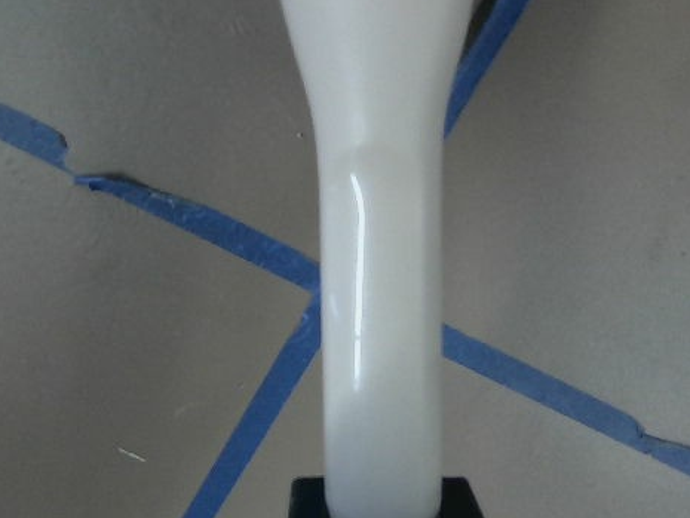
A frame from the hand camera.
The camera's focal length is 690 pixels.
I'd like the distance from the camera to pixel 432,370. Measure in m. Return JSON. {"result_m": 0.129}
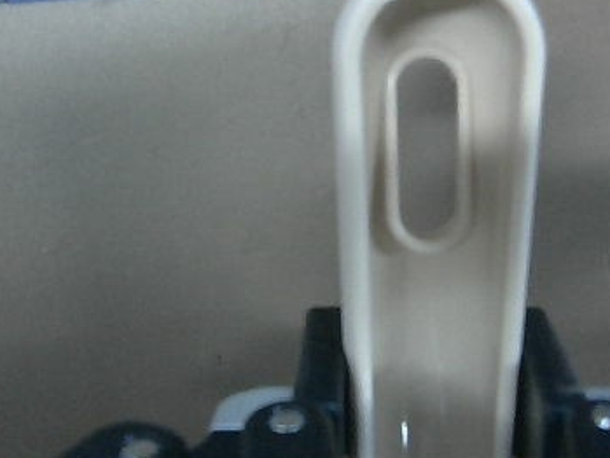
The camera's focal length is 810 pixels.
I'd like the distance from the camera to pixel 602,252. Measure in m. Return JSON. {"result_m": 0.210}
